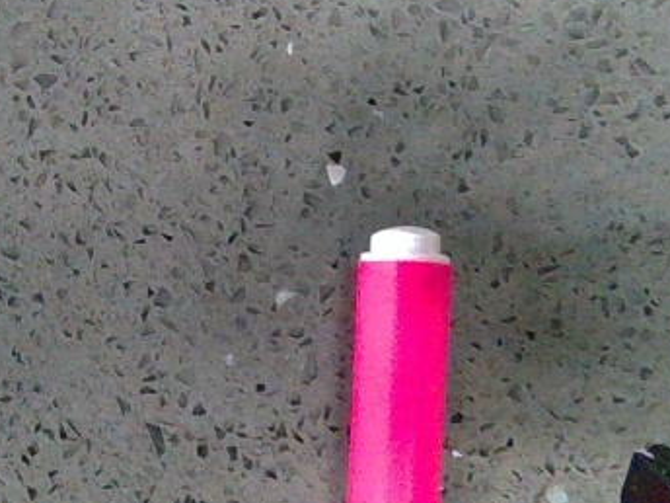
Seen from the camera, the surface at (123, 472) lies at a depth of 13.0 centimeters.
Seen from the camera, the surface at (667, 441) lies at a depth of 14.1 centimeters.
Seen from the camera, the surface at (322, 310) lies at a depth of 13.6 centimeters.
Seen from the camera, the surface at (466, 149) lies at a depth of 14.1 centimeters.
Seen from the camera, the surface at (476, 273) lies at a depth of 13.9 centimeters.
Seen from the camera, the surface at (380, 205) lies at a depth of 13.9 centimeters.
